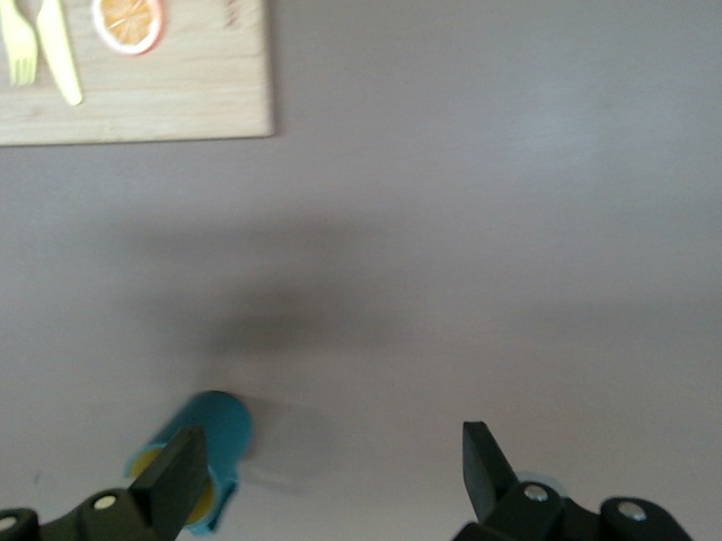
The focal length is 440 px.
[request] Camera distance of the cup at (226, 427)? In mm, please. Digits only.
[reply] 390
[request] How far is point (379, 115) from me, looking through this camera? In mm, please. Digits only.
[reply] 367
[request] Looking at this photo, what's the depth of point (7, 380)? In mm, please. Digits only.
[reply] 444
